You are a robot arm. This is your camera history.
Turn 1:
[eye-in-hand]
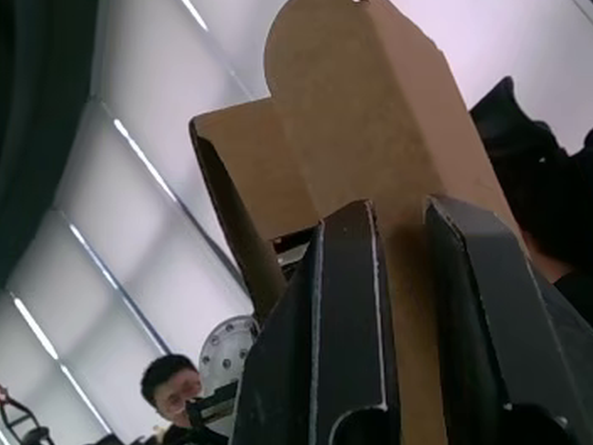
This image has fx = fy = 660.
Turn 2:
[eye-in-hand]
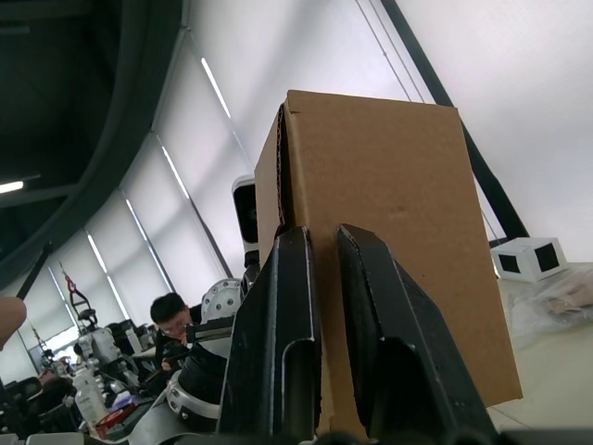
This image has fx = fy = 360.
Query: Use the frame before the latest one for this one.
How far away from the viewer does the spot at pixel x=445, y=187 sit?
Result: 10.3 cm.
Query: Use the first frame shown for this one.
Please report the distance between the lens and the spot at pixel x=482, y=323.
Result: 6.7 cm.
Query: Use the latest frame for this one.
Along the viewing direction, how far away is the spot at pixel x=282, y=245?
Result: 8.3 cm.
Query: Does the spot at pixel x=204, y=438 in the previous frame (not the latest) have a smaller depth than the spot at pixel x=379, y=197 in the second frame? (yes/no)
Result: No.
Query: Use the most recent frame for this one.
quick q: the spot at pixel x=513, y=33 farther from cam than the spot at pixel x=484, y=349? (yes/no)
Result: Yes.
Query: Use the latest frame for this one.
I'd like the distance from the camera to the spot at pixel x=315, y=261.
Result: 9.9 cm.
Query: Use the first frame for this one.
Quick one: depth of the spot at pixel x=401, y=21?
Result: 12.7 cm.
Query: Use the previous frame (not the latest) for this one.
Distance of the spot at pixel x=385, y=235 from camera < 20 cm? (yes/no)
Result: Yes.
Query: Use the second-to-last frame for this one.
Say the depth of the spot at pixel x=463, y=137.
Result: 12.6 cm.
